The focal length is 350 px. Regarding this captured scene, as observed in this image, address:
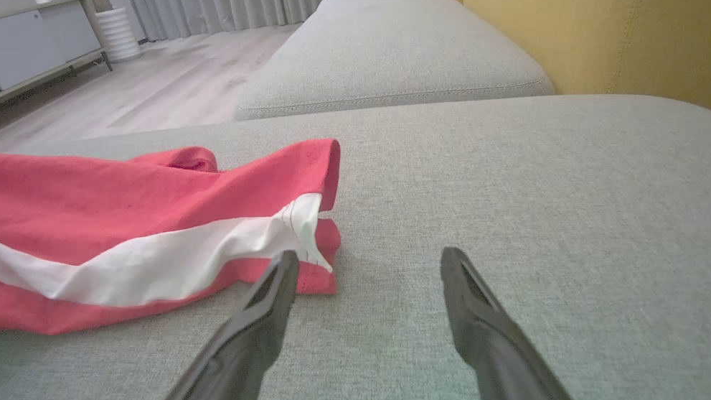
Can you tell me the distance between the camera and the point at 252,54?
8.409ft

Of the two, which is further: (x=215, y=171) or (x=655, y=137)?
(x=655, y=137)

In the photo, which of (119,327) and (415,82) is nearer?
(119,327)

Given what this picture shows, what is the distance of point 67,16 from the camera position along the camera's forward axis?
2374mm

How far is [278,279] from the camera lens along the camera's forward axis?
9.3 centimetres

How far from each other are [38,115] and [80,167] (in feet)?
8.096

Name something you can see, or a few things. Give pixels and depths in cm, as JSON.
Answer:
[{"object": "grey cushion", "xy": [551, 181], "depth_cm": 24.4}]

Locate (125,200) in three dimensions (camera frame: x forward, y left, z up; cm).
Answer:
(21.1, 13.6, -0.1)

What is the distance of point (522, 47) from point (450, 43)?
181 mm

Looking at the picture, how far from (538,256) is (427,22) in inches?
31.18

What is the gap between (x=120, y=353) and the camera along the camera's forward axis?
170 millimetres

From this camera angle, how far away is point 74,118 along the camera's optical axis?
6.129 ft

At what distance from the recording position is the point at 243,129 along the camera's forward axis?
39.0 centimetres

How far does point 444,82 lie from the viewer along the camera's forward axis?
567 millimetres

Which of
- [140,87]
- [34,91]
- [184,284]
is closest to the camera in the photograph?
[184,284]

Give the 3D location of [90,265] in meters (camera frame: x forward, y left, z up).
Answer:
(0.174, 0.131, -0.032)

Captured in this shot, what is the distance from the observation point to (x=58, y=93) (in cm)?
240.2

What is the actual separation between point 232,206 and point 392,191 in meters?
0.112
